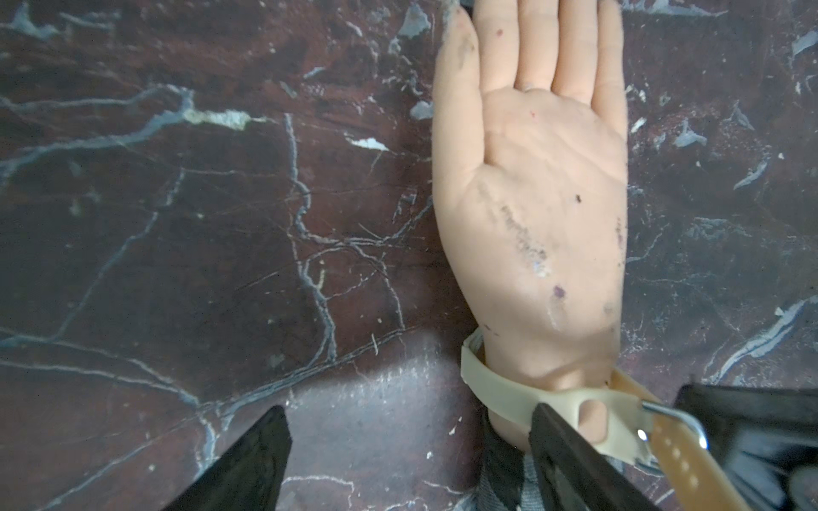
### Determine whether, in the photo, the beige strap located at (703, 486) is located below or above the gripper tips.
Below.

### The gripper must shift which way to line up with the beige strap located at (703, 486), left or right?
right

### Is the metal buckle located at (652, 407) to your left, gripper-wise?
No.

